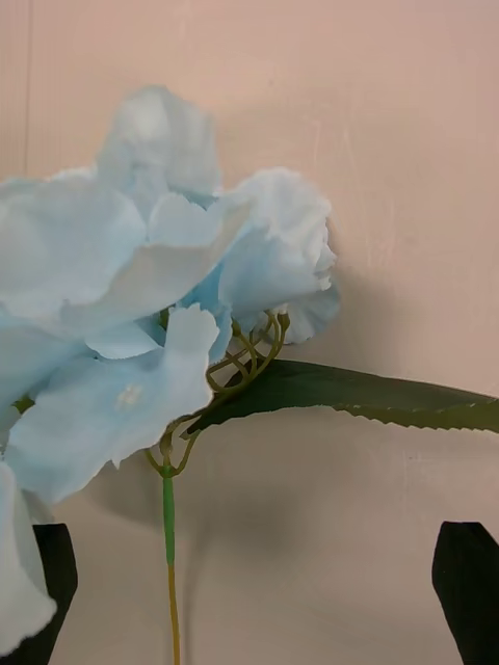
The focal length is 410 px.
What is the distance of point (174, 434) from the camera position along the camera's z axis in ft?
0.596

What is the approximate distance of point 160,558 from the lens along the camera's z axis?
18.8cm

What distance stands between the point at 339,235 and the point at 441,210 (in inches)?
1.53

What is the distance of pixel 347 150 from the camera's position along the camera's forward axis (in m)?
0.161

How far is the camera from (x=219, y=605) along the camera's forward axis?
183 millimetres

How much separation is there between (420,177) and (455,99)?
1.20 inches

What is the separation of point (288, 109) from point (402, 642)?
22.5cm

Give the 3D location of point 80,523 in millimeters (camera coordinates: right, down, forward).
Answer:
(-79, 91, 196)

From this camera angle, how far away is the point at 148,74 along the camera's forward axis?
176 millimetres

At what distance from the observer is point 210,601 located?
184mm

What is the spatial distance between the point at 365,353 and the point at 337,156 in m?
0.080

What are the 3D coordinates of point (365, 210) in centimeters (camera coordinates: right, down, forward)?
(4.8, -4.9, 16.1)

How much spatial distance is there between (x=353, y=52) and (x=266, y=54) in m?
0.035

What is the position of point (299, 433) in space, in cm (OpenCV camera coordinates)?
(2.3, 4.2, 17.1)

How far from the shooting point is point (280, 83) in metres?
0.164

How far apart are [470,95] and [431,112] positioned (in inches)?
0.56

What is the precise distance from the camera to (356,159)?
0.526 feet

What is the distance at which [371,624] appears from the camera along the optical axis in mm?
170
